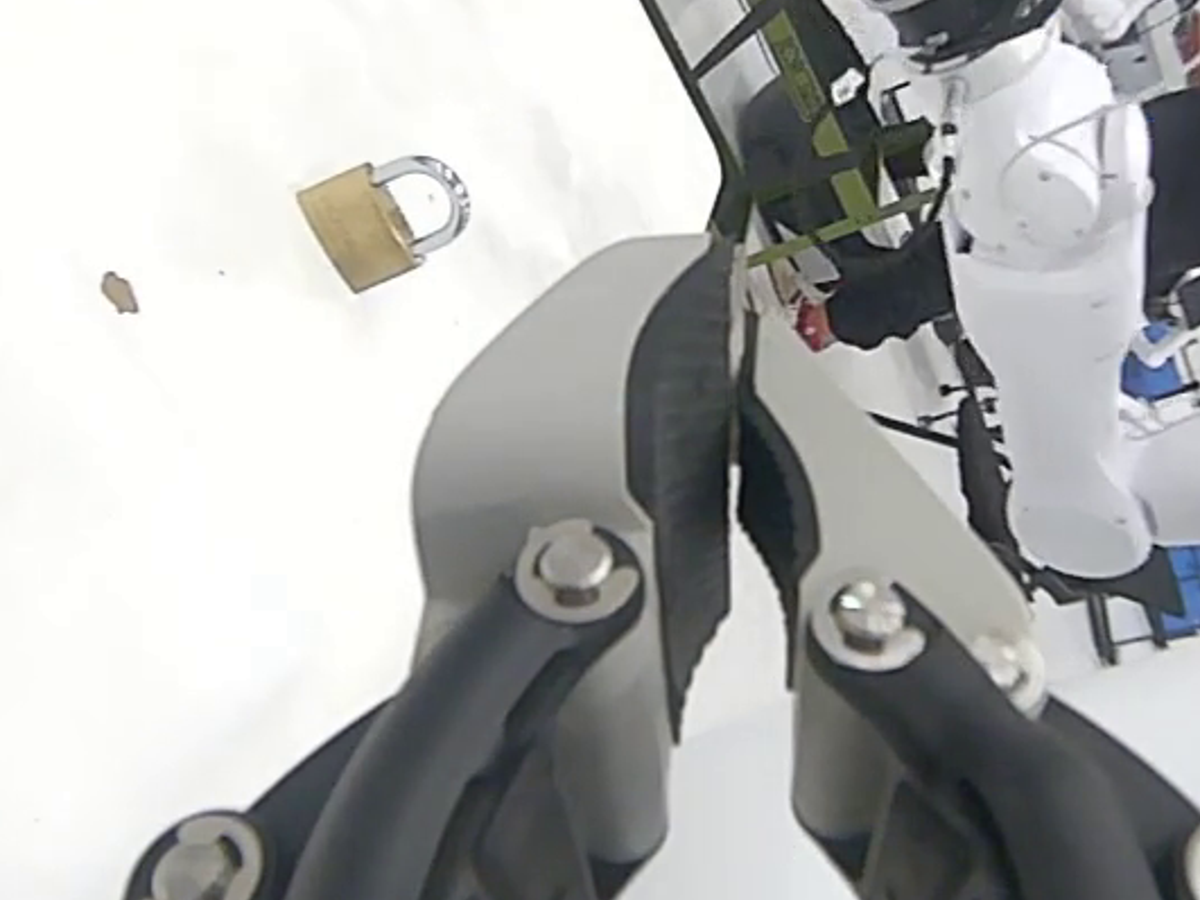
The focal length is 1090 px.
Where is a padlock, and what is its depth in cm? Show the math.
Position in the image: (383, 218)
Opposite edges: (367, 163), (416, 268)
Size in the image = √((416 - 367)² + (268 - 163)²) = 116 px
Physical size ≈ 4.3 cm
Distance = focal length × physical size / size in the image = 1090 × 4.3 / 116 = 40.4 cm
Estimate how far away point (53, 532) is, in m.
0.280
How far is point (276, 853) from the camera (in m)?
0.076
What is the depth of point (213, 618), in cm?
31.8
